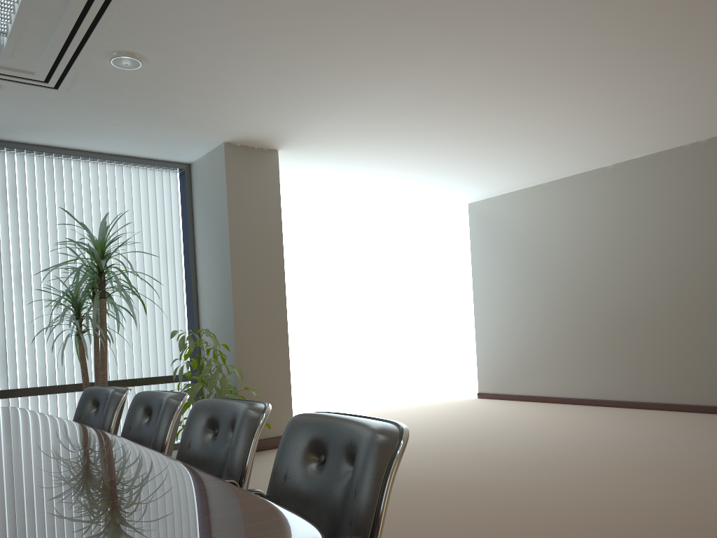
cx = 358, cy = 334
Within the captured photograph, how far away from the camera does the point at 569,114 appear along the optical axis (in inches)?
227

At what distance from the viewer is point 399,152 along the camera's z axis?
6.67m

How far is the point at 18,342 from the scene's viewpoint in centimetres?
574

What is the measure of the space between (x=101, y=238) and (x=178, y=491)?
4.21m

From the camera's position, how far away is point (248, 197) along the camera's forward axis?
6.14 metres

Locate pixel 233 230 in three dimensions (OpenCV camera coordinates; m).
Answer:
(-1.22, -1.02, 6.03)

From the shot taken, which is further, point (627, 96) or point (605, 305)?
point (605, 305)

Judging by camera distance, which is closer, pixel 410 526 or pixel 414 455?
pixel 410 526

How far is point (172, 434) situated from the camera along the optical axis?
3023 mm

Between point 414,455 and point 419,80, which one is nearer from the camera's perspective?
point 419,80

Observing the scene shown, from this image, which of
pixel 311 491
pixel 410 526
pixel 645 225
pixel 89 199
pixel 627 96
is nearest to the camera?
pixel 311 491

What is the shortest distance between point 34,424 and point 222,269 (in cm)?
332

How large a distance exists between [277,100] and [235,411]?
3369mm

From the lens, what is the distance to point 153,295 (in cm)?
648

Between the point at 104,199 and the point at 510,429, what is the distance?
4.83m

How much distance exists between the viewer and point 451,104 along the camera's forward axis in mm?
5339

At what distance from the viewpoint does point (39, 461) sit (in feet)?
6.59

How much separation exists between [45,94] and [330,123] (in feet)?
7.64

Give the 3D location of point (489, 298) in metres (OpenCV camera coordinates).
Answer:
(1.99, -0.55, 9.38)

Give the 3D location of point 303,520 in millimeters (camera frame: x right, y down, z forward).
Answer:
(-108, 366, 1216)

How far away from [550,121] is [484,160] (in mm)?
1324

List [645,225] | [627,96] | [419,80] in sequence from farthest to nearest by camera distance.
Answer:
[645,225], [627,96], [419,80]

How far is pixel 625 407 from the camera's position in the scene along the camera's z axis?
769 cm
